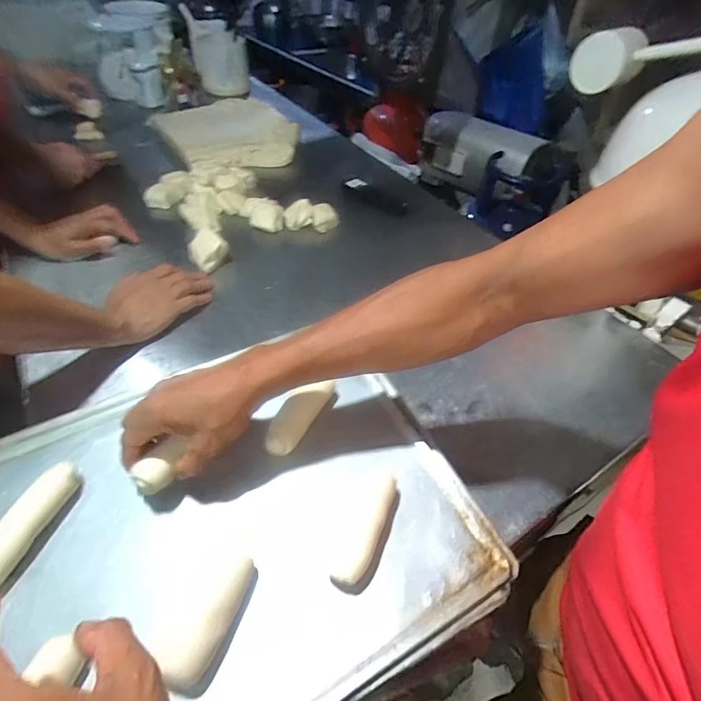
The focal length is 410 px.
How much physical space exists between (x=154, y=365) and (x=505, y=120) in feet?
4.429

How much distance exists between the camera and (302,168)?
0.978 m

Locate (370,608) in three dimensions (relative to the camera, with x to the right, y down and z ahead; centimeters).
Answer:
(1.6, 21.1, 33.5)

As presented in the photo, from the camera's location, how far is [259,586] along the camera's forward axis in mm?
344

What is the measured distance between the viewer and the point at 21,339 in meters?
0.429

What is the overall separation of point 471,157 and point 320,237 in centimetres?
80.6

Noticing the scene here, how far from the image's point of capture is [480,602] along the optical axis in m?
0.339

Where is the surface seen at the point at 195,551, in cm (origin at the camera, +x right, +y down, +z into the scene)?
(-13.6, 17.6, 35.9)

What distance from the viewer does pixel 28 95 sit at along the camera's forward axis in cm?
94.9

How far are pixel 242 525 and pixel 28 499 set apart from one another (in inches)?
7.19

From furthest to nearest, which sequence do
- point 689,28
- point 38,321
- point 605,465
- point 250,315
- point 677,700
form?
point 689,28 > point 250,315 > point 605,465 > point 38,321 > point 677,700

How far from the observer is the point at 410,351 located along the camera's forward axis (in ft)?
1.164

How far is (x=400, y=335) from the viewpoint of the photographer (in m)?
0.348

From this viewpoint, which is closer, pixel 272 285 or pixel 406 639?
pixel 406 639

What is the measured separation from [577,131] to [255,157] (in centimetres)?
108.7

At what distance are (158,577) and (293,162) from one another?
905mm

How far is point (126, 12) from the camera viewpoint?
122.7cm

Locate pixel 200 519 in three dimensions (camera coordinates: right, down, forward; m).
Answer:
(-0.139, 0.157, 0.379)

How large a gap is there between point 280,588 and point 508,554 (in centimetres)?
20.5

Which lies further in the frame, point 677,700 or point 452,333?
point 452,333

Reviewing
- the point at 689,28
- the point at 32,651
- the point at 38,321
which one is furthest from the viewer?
the point at 689,28

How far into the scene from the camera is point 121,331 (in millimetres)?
556

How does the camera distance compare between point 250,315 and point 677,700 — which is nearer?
point 677,700
